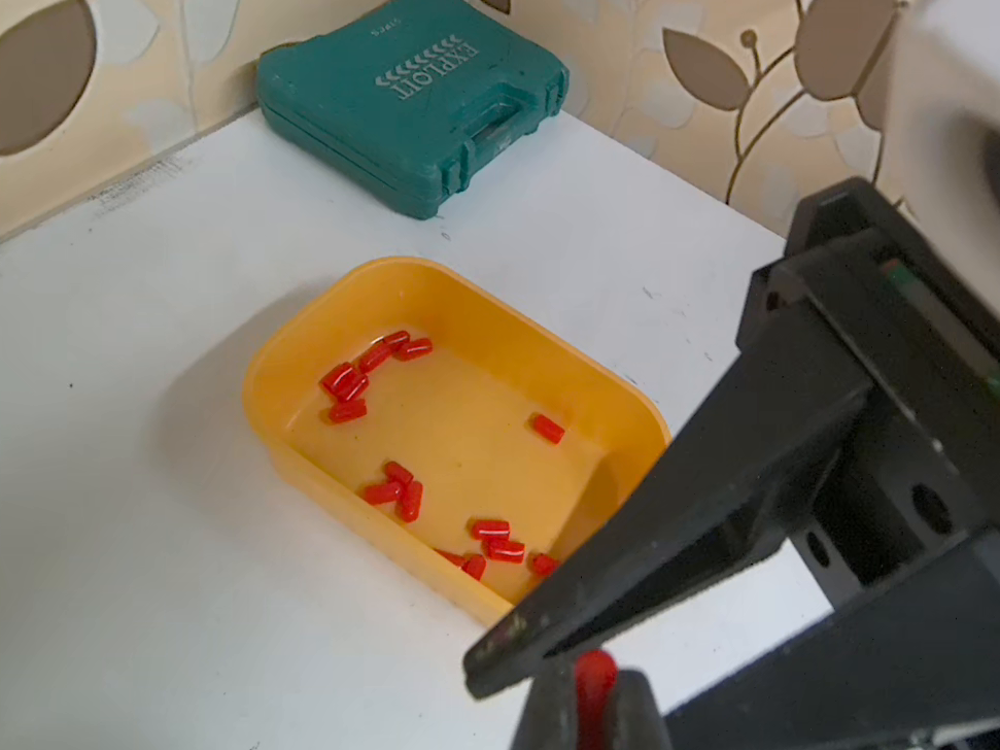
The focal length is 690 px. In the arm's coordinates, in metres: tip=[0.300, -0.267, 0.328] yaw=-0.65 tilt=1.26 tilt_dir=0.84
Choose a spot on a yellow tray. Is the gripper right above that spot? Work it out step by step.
Yellow tray: at (453, 405)
Spot straight below the gripper: (593, 705)
Error right in the image ≈ -0.026 m
Error up in the image ≈ 0.267 m
Image right, in the arm's axes = (cos(yaw), sin(yaw)) = (cos(-0.65), sin(-0.65)) = (0.796, -0.605)
Image up, in the arm's axes = (-sin(yaw), cos(yaw)) = (0.605, 0.796)
Move = error right * image right + error up * image up = -0.026 * (0.796, -0.605) + 0.267 * (0.605, 0.796) = (0.141, 0.228) m
Target = tip + move = (0.300, -0.267) + (0.141, 0.228) = (0.441, -0.039) m
Length of the move = sqrt(0.141^2 + 0.228^2) = 0.268 m
Lined up (within 0.02 m)? 0.268 >= 0.02, so no
